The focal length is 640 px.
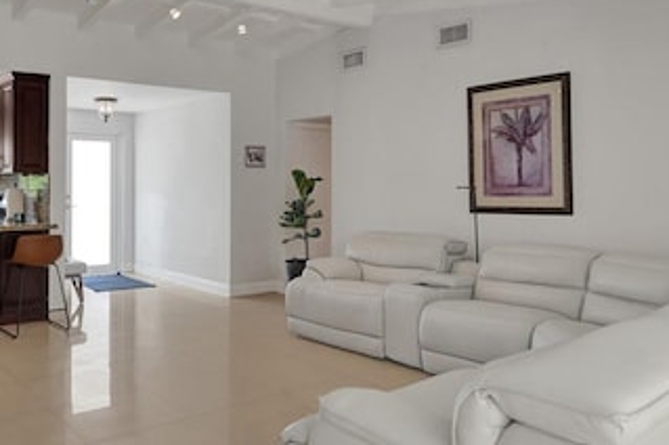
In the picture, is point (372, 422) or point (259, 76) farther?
point (259, 76)

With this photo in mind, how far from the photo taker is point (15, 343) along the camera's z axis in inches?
203

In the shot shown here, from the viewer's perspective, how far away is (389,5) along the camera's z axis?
636 cm

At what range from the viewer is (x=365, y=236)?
20.4 ft

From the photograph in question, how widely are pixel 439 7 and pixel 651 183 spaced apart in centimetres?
240

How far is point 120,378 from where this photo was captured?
436cm

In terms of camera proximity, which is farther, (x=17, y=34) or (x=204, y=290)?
(x=204, y=290)

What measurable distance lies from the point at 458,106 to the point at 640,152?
1589 mm

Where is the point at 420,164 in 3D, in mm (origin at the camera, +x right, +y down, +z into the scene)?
(794, -566, 6295)

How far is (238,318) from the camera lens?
21.3 feet

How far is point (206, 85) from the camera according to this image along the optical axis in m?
7.22

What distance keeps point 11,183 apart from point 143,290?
209 cm

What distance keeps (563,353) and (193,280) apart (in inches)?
261

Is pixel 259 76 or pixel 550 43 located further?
pixel 259 76

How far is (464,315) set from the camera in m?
4.67

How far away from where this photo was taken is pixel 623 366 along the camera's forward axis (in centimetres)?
190

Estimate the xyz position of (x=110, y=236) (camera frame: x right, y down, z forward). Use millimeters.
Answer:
(-3329, 199, 9126)

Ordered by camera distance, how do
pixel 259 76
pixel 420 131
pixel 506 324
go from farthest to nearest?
pixel 259 76, pixel 420 131, pixel 506 324

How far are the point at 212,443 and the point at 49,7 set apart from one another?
456 cm

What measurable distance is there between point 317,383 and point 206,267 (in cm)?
382

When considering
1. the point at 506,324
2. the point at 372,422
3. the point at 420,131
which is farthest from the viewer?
the point at 420,131

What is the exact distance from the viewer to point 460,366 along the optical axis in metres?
4.67

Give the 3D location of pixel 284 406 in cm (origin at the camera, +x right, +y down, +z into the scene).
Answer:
(-33, 112, 401)
